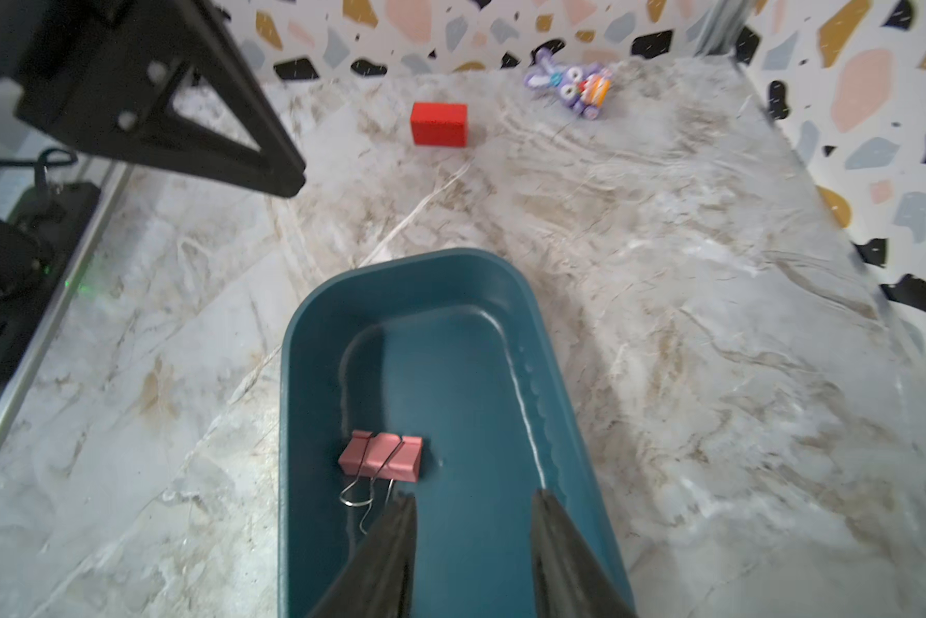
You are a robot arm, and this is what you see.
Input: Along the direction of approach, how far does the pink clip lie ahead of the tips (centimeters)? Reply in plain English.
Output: Looking down the gripper's axis, the fingertips are behind the pink clip by 11.0 centimeters.
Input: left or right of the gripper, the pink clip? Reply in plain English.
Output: From the hand's current position, the pink clip is to the left.
